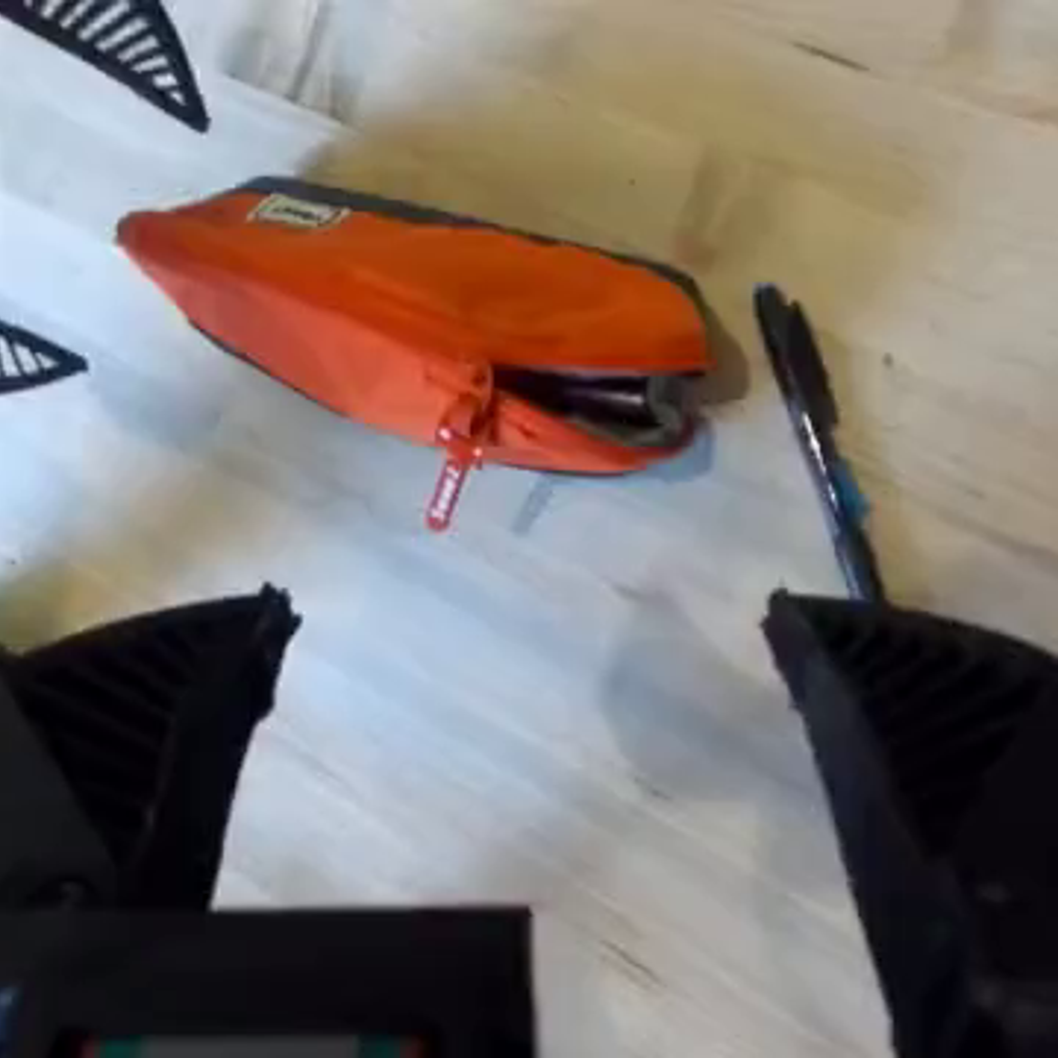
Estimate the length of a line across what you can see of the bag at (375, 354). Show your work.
True size ~ 20.7 cm
Edge pixels: (177, 307), (695, 431)
Apparent size = sqrt((695 - 177)**2 + (431 - 307)**2) = 533 px
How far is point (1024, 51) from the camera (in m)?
0.376
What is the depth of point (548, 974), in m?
0.428
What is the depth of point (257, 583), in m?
0.478
